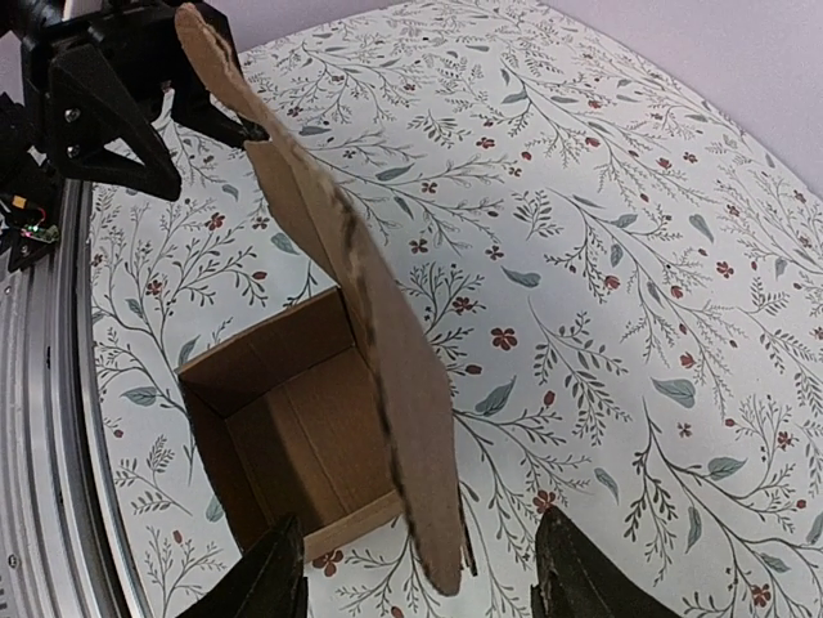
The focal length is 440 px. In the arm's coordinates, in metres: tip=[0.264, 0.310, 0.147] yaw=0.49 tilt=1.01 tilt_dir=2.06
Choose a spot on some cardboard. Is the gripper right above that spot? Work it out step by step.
Cardboard: pixel (322, 408)
Spot straight below the gripper: (419, 547)
Error right in the picture ~ -0.056 m
Error up in the picture ~ 0.081 m
Picture right, in the arm's axes = (cos(yaw), sin(yaw)) = (cos(0.49), sin(0.49)) = (0.882, 0.471)
Picture up, in the arm's axes = (-sin(yaw), cos(yaw)) = (-0.471, 0.882)
Move = error right * picture right + error up * picture up = -0.056 * (0.882, 0.471) + 0.081 * (-0.471, 0.882) = (-0.088, 0.045) m
New position = tip + move = (0.264, 0.310) + (-0.088, 0.045) = (0.176, 0.355) m
Length of the move = sqrt((-0.088)**2 + 0.045**2) = 0.099 m
Lined up (within 0.02 m)? 0.099 >= 0.02, so no
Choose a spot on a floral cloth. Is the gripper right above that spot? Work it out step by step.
Floral cloth: pixel (605, 256)
Spot straight below the gripper: (419, 547)
Error right in the picture ~ 0.142 m
Error up in the picture ~ 0.188 m
Picture right, in the arm's axes = (cos(yaw), sin(yaw)) = (cos(0.49), sin(0.49)) = (0.882, 0.471)
Picture up, in the arm's axes = (-sin(yaw), cos(yaw)) = (-0.471, 0.882)
Move = error right * picture right + error up * picture up = 0.142 * (0.882, 0.471) + 0.188 * (-0.471, 0.882) = (0.037, 0.233) m
New position = tip + move = (0.264, 0.310) + (0.037, 0.233) = (0.301, 0.543) m
Length of the move = sqrt(0.037**2 + 0.233**2) = 0.236 m
Lined up (within 0.02 m)? 0.236 >= 0.02, so no
